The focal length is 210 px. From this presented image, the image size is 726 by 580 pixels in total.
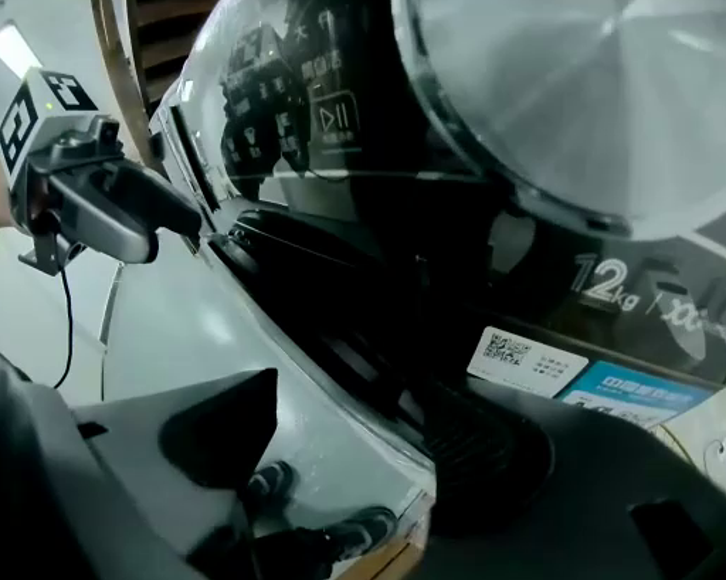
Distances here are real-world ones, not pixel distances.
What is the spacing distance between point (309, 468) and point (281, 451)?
0.115 meters

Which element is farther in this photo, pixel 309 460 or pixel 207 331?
pixel 207 331

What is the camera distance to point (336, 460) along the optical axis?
55.0 cm

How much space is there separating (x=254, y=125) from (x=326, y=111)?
5.2 cm

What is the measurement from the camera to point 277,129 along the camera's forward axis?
7.4 cm

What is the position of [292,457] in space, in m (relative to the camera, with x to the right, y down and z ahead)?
(-0.215, 0.538, 0.577)

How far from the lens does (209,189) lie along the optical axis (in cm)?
18.0

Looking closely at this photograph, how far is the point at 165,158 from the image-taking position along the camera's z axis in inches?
21.51

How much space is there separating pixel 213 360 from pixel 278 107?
3.879 feet

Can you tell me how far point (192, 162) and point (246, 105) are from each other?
0.523 ft

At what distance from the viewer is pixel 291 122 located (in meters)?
0.067

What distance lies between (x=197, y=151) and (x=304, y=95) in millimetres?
171

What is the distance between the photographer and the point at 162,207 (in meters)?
0.139

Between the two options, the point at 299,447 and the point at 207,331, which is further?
the point at 207,331

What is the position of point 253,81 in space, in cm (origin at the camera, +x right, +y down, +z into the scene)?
(-4.6, -8.8, 6.1)

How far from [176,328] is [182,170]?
1.070 m

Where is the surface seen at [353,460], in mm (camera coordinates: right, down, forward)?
(-21, 495, 542)

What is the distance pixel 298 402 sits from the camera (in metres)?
0.684

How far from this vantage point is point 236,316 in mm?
1075

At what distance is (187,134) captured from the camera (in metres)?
0.135

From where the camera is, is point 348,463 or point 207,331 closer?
point 348,463
